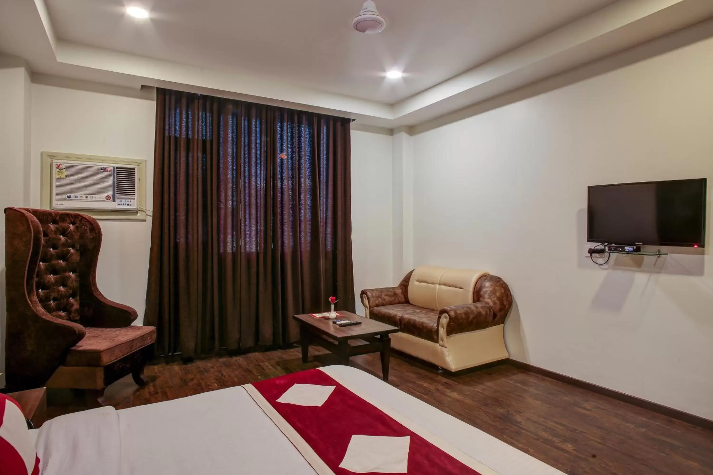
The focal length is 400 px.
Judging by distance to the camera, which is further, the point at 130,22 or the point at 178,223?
the point at 178,223

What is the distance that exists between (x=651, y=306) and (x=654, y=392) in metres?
0.63

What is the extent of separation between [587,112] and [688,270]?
1455 mm

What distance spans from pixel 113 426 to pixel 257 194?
3218mm

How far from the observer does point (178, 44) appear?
134 inches

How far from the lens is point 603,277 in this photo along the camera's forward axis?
3.23m

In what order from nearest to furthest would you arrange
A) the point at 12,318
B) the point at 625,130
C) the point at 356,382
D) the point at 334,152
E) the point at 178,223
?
the point at 356,382
the point at 12,318
the point at 625,130
the point at 178,223
the point at 334,152

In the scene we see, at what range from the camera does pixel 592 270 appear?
330cm

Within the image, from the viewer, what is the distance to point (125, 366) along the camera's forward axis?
2.98m

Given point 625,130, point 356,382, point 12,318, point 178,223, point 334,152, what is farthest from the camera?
point 334,152

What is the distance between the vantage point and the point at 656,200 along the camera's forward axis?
112 inches

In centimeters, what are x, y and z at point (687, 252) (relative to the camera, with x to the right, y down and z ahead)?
(229, 10, 277)

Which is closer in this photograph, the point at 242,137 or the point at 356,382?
the point at 356,382

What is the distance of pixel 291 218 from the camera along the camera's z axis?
4660mm

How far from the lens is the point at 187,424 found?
1522 mm

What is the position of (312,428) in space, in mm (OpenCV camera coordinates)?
(-161, 708, 1482)

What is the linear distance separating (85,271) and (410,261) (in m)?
3.57

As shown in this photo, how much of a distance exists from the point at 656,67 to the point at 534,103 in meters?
1.00

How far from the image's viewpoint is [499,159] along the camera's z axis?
4.13 metres

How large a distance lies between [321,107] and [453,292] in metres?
2.54

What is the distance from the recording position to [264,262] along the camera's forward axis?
4488 millimetres

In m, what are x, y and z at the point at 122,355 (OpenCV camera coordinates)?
(-1.68, 0.85, 2.87)

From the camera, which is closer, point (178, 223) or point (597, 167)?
point (597, 167)
